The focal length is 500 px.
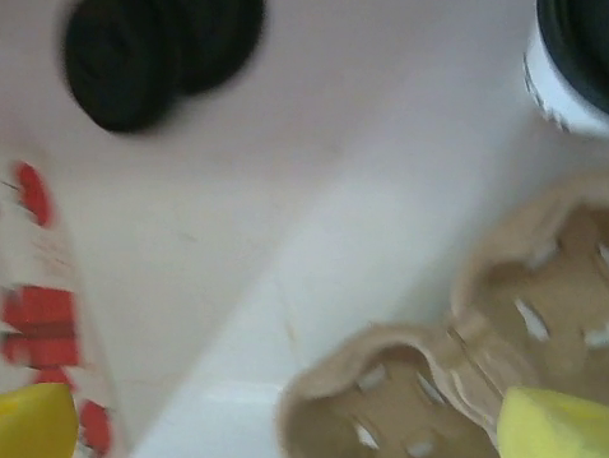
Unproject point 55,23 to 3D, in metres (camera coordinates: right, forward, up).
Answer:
(-0.157, 0.306, 0.129)

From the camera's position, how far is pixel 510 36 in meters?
0.250

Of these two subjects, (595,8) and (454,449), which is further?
(454,449)

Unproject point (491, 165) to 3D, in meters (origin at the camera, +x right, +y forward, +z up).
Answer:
(0.094, 0.257, 0.032)

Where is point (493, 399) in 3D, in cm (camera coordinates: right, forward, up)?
(8.3, 22.3, -7.5)

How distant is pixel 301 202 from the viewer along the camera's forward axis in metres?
0.280

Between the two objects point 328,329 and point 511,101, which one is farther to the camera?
point 328,329

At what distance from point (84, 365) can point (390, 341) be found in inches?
7.41

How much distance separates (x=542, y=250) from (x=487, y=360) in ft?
0.218

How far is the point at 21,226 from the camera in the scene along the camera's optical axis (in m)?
0.277

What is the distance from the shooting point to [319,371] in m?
0.242

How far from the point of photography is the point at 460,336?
0.229 meters

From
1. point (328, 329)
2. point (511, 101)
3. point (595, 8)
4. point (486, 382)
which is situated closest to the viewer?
point (595, 8)

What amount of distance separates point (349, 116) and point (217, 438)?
0.206 m

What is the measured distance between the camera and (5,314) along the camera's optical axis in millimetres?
249

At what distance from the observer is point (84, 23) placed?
0.270m

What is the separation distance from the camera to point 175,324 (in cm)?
30.4

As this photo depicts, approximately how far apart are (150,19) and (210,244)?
12.5 centimetres

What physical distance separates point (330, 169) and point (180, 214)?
3.72 inches

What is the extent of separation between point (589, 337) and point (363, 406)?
0.120m

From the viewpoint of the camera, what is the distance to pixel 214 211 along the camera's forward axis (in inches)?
11.51

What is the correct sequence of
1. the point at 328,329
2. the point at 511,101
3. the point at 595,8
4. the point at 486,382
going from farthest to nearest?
1. the point at 328,329
2. the point at 511,101
3. the point at 486,382
4. the point at 595,8
